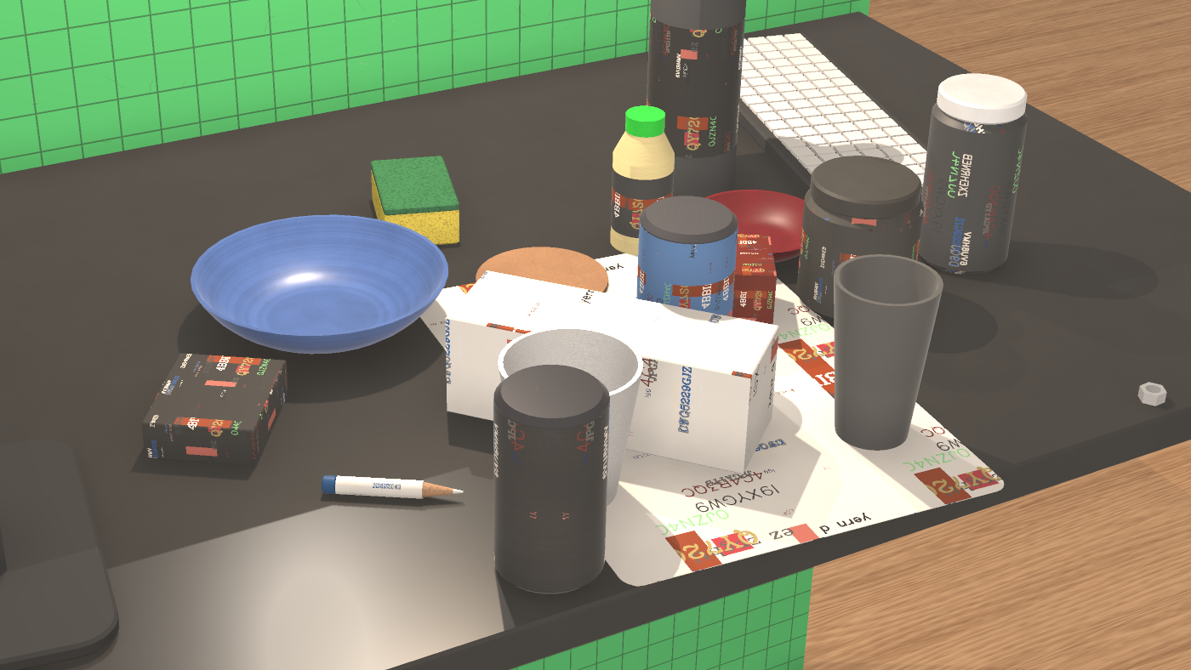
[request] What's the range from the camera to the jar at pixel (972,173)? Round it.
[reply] 144 cm.
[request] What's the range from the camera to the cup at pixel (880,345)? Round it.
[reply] 123 cm.
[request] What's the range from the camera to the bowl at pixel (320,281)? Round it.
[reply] 145 cm.
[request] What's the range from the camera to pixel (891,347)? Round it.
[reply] 123 cm.
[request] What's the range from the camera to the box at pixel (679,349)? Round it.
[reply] 124 cm.
